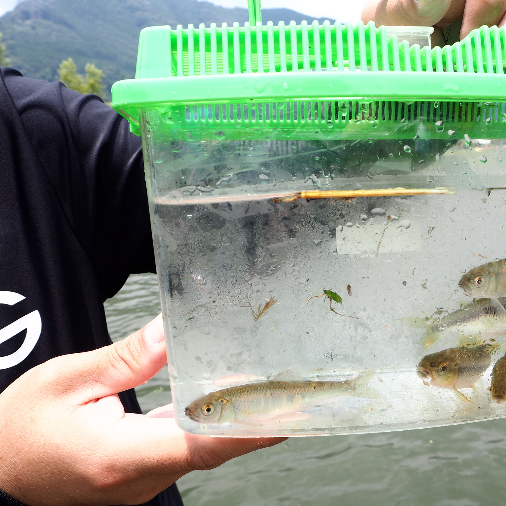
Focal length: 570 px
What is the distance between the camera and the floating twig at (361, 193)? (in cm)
Its depth is about 28.1cm.
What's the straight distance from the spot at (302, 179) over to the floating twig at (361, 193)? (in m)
It comes to 0.030m.
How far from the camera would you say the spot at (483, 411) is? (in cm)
About 29.0cm from the camera.
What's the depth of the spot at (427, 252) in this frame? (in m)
About 0.281m.
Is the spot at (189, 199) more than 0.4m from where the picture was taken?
no
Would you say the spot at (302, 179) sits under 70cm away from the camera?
yes
